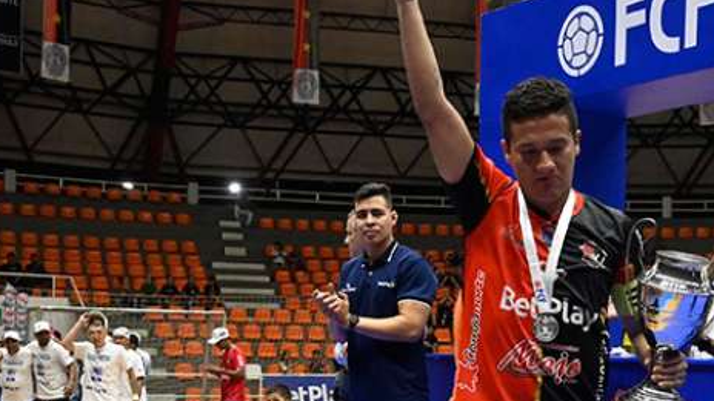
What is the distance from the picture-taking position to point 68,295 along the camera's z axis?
21.6 m

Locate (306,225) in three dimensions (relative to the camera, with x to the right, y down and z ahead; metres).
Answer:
(-1.25, 0.61, 28.05)

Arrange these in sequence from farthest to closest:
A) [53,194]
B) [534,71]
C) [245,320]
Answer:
[53,194] → [245,320] → [534,71]

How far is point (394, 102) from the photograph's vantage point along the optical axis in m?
28.1

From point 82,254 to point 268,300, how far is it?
14.1 feet

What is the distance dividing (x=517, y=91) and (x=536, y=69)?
11.6 feet

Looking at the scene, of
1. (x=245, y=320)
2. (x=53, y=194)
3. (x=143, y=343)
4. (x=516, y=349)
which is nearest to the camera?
(x=516, y=349)

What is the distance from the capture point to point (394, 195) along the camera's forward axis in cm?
2928

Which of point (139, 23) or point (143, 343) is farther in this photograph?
point (139, 23)

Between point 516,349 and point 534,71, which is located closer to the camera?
point 516,349

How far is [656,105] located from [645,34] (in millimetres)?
545

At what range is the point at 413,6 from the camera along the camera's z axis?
102 inches

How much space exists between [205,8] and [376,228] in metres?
21.0

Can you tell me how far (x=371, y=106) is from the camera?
28.0 meters

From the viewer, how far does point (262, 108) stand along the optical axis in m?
27.2

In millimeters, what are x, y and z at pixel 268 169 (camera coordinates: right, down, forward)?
(-2214, -770, 28140)

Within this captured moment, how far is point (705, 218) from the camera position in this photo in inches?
1135

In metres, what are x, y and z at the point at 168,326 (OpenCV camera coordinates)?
(-3.00, 2.01, 17.86)

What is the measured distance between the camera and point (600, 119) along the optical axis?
5.92 meters

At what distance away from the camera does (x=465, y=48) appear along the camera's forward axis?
2687 cm

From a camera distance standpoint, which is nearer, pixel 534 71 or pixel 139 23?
pixel 534 71

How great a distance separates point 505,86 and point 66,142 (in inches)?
841

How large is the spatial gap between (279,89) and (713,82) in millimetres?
22409
